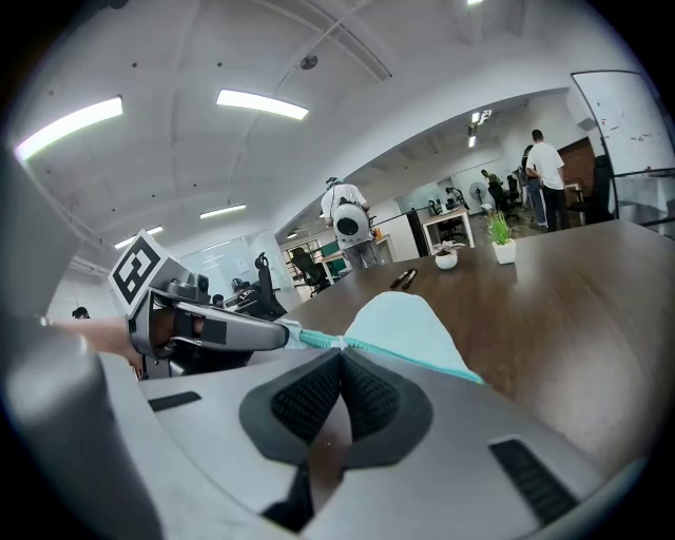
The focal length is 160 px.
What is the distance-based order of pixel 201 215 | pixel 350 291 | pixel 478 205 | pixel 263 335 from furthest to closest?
1. pixel 478 205
2. pixel 201 215
3. pixel 350 291
4. pixel 263 335

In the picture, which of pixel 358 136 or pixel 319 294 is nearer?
pixel 319 294

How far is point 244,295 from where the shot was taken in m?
2.58

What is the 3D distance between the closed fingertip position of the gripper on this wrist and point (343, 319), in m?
0.29

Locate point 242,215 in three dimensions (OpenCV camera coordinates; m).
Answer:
(-3.220, -1.787, 4.486)

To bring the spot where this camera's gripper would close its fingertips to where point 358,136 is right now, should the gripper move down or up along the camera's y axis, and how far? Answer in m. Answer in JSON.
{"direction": "up", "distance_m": 2.513}

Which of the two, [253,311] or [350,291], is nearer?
[350,291]

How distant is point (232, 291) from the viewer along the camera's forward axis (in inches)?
161.79

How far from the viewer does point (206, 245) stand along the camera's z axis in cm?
377.2

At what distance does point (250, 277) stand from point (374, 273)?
4835 millimetres

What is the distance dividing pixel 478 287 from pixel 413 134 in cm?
280.9

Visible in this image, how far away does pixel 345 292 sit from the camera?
58.8 centimetres

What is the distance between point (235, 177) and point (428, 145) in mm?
5382

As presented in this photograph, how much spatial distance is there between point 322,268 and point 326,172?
207.3 centimetres

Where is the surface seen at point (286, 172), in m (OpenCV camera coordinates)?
(-1.489, -2.636, 3.727)

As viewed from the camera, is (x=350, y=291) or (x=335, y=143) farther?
(x=335, y=143)

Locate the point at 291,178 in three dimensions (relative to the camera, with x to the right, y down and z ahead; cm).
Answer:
(-132.3, -242.2, 372.9)

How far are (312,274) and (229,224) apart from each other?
3465mm

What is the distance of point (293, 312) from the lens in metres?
0.59

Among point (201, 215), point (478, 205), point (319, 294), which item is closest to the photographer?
point (319, 294)

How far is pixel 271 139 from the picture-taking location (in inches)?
106.92

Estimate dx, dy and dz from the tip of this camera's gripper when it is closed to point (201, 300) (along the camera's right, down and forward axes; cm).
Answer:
(-15.5, -2.0, 4.1)

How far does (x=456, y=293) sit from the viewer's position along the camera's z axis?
0.940 feet

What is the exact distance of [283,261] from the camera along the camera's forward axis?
5221 millimetres

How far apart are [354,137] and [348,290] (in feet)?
10.32

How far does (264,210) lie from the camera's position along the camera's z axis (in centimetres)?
492.9

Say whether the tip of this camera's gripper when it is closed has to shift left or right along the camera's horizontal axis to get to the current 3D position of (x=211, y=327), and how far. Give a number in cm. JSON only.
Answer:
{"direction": "left", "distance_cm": 10.0}
